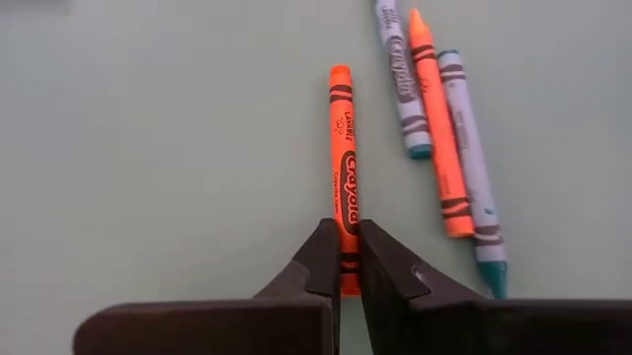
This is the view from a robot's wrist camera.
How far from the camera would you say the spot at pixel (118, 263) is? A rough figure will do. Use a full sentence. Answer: The depth of the spot at pixel (118, 263) is 13 cm.
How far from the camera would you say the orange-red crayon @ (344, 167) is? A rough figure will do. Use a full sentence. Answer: The depth of the orange-red crayon @ (344, 167) is 11 cm.
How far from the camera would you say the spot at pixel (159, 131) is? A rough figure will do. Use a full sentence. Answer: The depth of the spot at pixel (159, 131) is 14 cm.
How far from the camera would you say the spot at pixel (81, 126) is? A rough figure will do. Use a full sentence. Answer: The depth of the spot at pixel (81, 126) is 14 cm.
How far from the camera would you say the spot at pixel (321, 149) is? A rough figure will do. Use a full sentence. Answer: The depth of the spot at pixel (321, 149) is 13 cm.
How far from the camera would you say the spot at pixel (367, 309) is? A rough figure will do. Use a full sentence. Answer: The depth of the spot at pixel (367, 309) is 8 cm.
